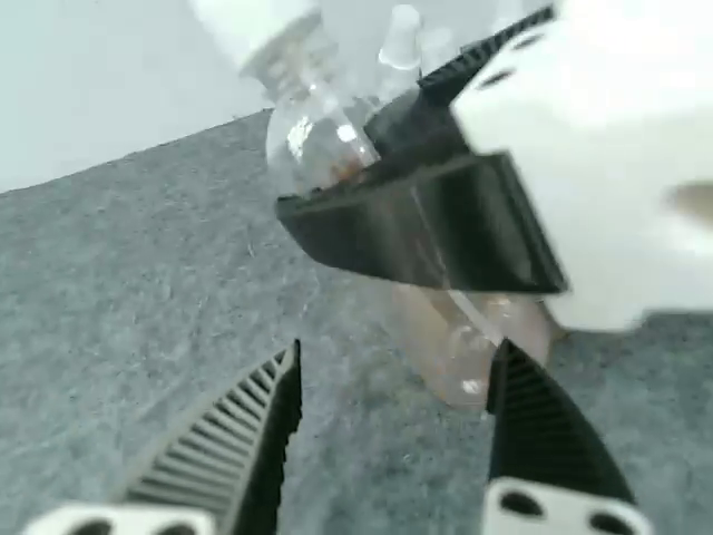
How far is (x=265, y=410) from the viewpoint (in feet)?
0.332

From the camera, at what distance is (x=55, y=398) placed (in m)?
0.271

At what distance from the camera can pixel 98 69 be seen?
40.9 cm

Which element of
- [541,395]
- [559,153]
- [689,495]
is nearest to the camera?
[559,153]

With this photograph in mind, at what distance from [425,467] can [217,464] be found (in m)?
0.162

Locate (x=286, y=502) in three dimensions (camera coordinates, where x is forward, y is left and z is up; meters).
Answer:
(0.227, 0.030, -0.103)

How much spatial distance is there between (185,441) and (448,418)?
171 mm

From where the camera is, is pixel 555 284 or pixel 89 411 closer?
pixel 555 284

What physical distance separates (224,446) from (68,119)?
430mm

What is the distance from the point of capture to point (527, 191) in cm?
7.4

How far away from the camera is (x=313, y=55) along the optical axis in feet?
0.374

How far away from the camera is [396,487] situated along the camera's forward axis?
22.5 cm

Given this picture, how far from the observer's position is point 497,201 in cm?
7.7

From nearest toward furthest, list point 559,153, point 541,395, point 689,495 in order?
point 559,153 → point 541,395 → point 689,495

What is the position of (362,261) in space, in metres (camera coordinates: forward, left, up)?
(0.109, -0.002, 0.002)

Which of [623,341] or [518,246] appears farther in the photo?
[623,341]

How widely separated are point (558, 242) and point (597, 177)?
13mm

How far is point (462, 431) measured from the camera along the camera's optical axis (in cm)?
23.5

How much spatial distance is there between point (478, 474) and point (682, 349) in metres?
0.118

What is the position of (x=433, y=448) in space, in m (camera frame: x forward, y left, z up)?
(0.233, -0.037, -0.081)

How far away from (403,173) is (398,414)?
0.578 feet

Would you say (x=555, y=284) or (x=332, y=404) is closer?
(x=555, y=284)

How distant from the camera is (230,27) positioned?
0.105m
